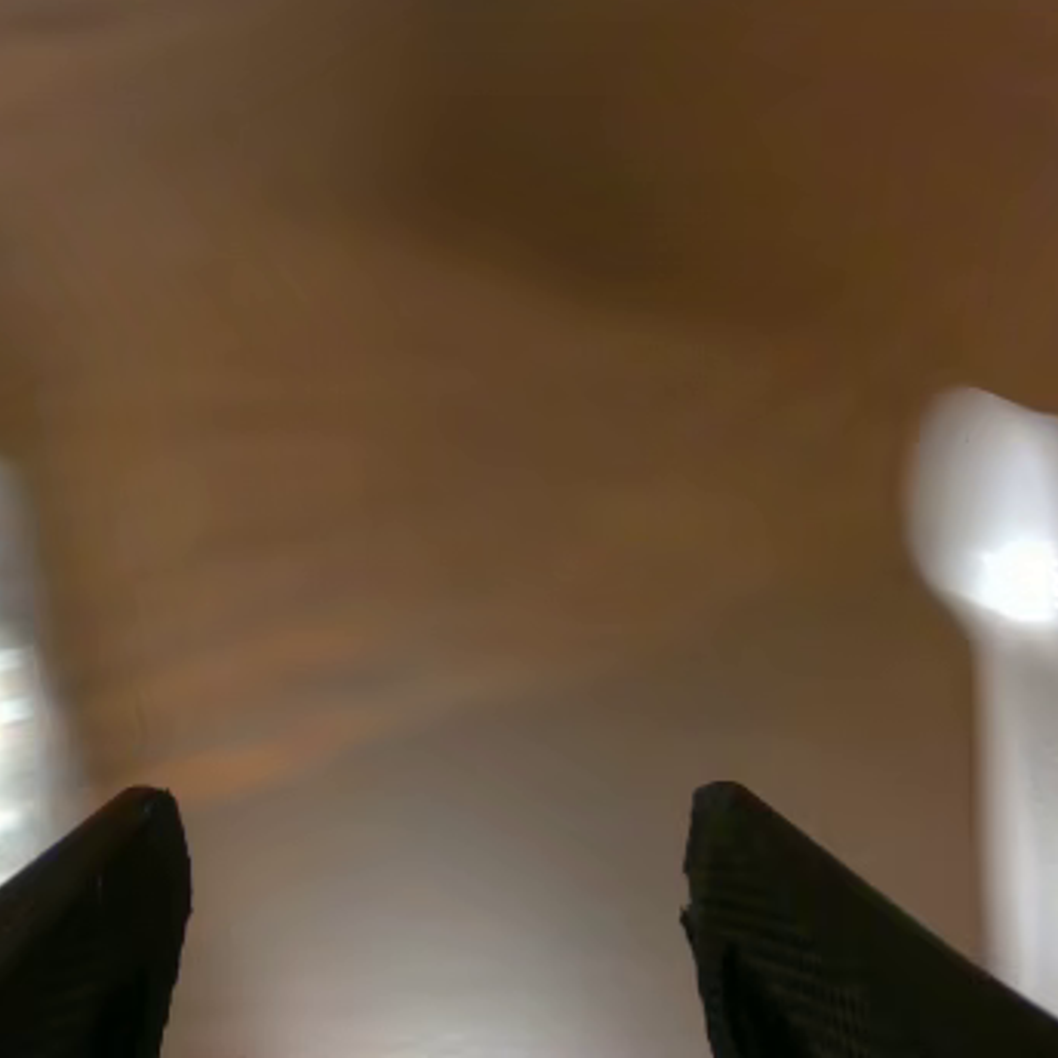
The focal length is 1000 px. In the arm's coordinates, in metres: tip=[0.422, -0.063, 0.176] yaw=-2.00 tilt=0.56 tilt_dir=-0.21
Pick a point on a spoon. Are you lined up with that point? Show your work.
Spoon: pixel (1025, 521)
Spot straight below the gripper: (513, 700)
Error right in the image ≈ 0.136 m
Error up in the image ≈ 0.049 m
Image right, in the arm's axes = (cos(yaw), sin(yaw)) = (cos(-2.00), sin(-2.00)) = (-0.416, -0.909)
Image up, in the arm's axes = (-sin(yaw), cos(yaw)) = (0.909, -0.416)
Move = error right * image right + error up * image up = 0.136 * (-0.416, -0.909) + 0.049 * (0.909, -0.416) = (-0.012, -0.144) m
Target = tip + move = (0.422, -0.063) + (-0.012, -0.144) = (0.410, -0.207) m
Length of the move = sqrt((-0.012)^2 + (-0.144)^2) = 0.144 m
Lined up (within 0.02 m)? 0.144 >= 0.02, so no
